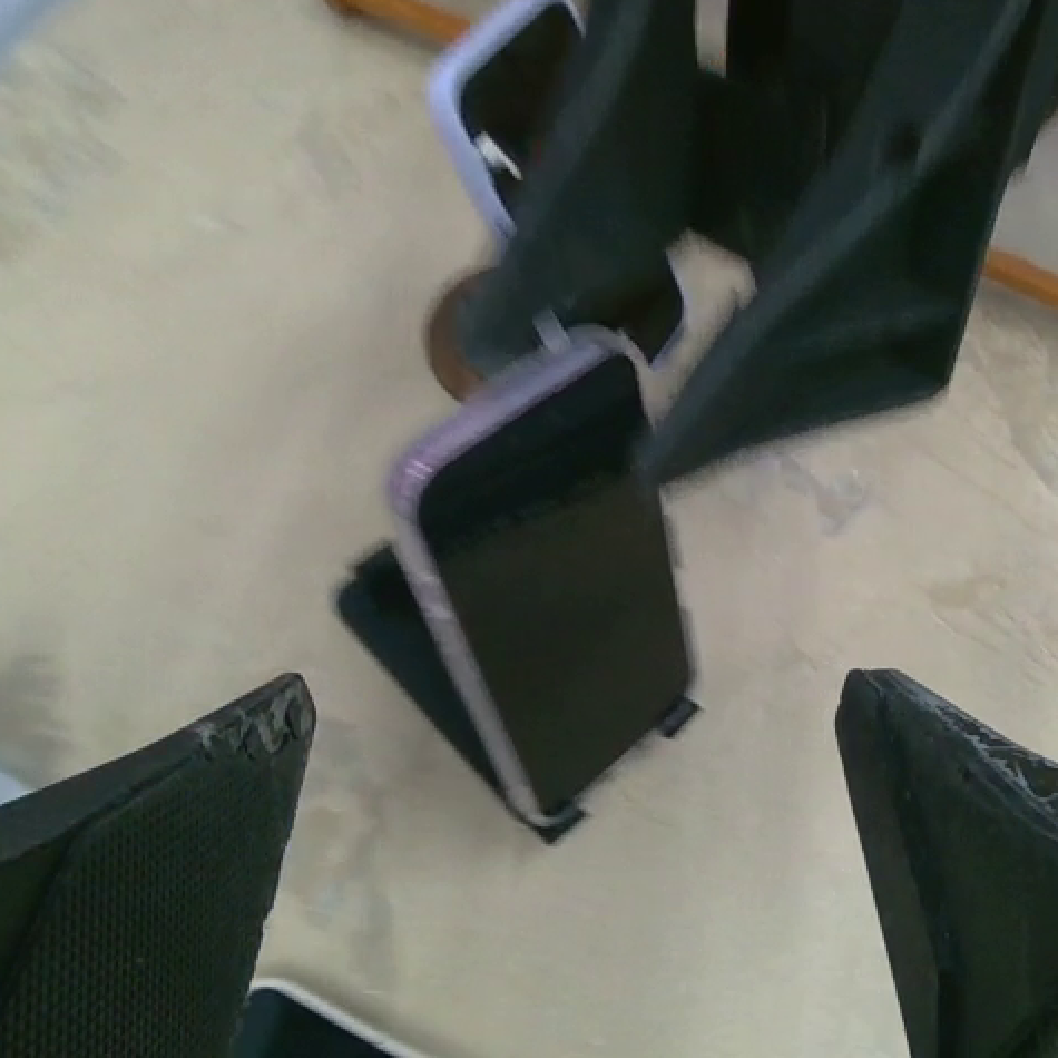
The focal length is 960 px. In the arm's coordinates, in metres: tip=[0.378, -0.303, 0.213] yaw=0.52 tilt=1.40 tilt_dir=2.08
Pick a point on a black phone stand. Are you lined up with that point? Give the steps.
Black phone stand: at (377, 606)
Going straight down, the gripper lands at: (572, 929)
Error right in the image ≈ -0.075 m
Error up in the image ≈ 0.106 m
Image right, in the arm's axes = (cos(yaw), sin(yaw)) = (cos(0.52), sin(0.52)) = (0.868, 0.497)
Image up, in the arm's axes = (-sin(yaw), cos(yaw)) = (-0.497, 0.868)
Move = error right × image right + error up × image up = -0.075 × (0.868, 0.497) + 0.106 × (-0.497, 0.868) = (-0.118, 0.055) m
Target = tip + move = (0.378, -0.303) + (-0.118, 0.055) = (0.260, -0.248) m
Length of the move = √((-0.118)² + 0.055²) = 0.130 m
Lined up (within 0.02 m)? 0.130 ≥ 0.02, so no
